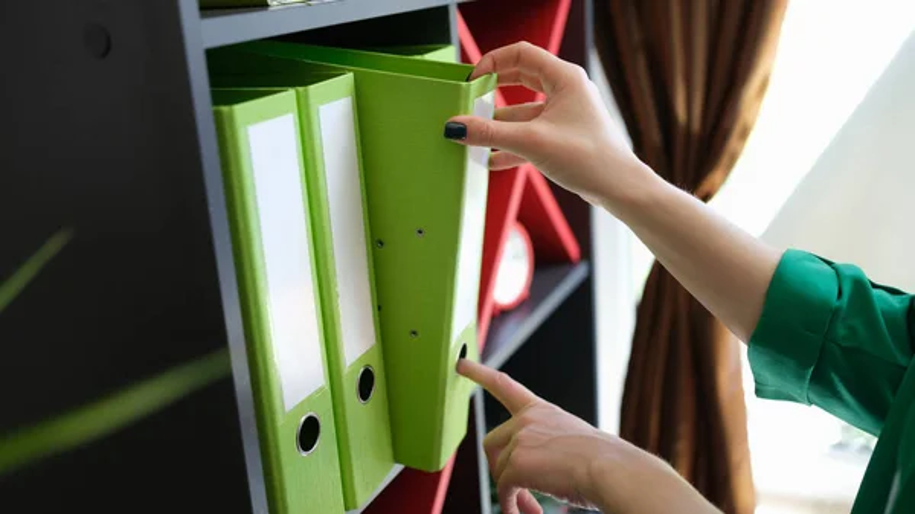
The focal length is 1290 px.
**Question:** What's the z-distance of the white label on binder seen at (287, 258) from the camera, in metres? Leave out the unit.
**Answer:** 0.865

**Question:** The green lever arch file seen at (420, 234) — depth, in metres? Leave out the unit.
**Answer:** 0.969

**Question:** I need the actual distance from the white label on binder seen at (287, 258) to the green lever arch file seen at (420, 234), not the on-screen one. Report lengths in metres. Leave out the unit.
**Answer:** 0.136

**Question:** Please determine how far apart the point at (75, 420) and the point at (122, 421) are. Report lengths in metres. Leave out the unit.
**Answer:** 0.041

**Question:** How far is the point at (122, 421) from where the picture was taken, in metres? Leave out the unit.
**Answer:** 0.853

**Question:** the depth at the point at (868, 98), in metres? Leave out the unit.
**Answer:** 1.408

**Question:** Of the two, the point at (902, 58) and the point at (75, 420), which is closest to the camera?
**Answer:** point at (75, 420)

